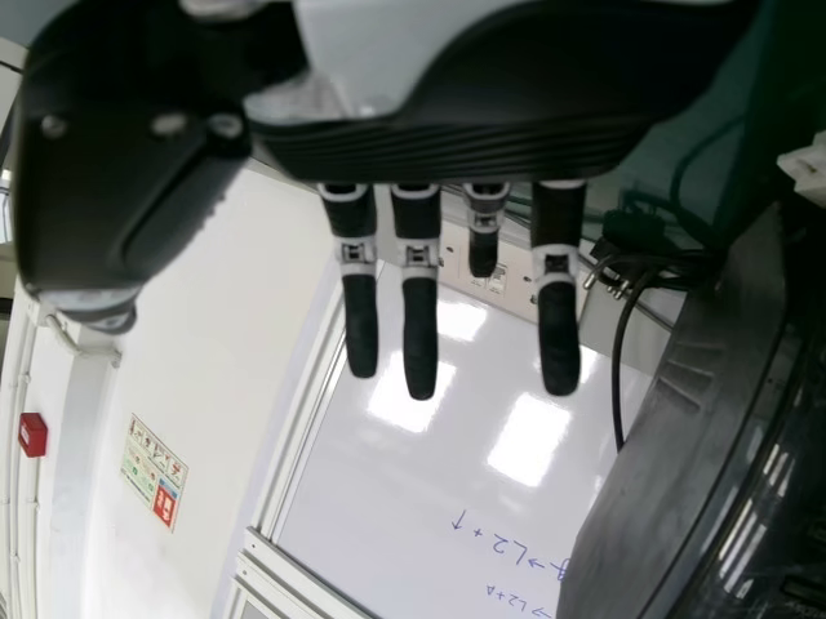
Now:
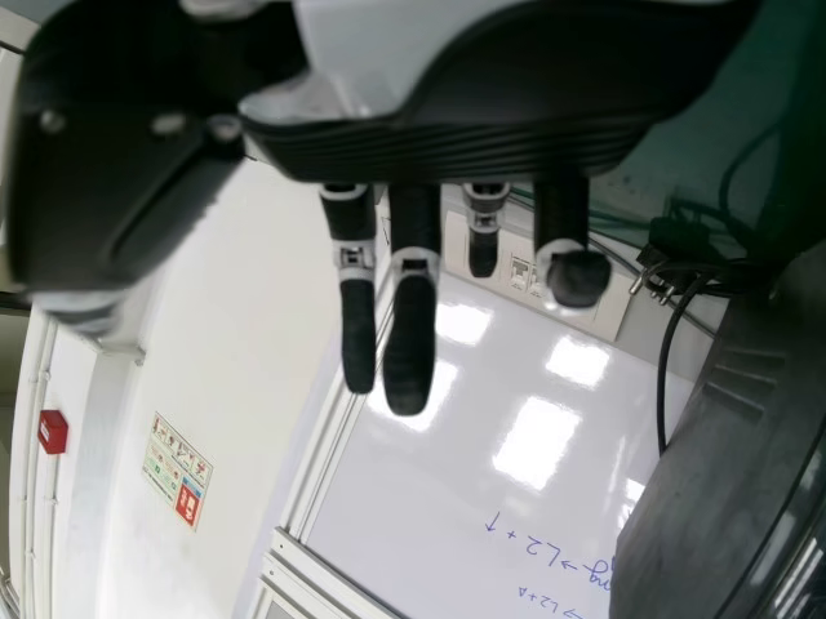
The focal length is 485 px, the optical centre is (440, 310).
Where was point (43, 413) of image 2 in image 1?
[23, 416]
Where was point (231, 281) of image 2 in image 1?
[201, 283]
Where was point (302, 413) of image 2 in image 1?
[271, 413]
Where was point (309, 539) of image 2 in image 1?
[280, 539]
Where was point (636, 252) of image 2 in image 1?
[591, 245]
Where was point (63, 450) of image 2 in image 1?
[43, 453]
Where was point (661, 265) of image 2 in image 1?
[610, 257]
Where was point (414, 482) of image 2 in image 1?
[380, 481]
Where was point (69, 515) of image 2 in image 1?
[50, 516]
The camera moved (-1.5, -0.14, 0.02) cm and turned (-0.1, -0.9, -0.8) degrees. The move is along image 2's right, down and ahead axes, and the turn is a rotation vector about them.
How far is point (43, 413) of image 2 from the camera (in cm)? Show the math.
In image 1: (23, 416)
Lens distortion: too large to triangulate
Estimated depth ~ 26.6 cm
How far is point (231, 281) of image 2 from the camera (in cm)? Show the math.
In image 1: (201, 283)
Lens distortion: too large to triangulate
Estimated depth ~ 28.5 cm
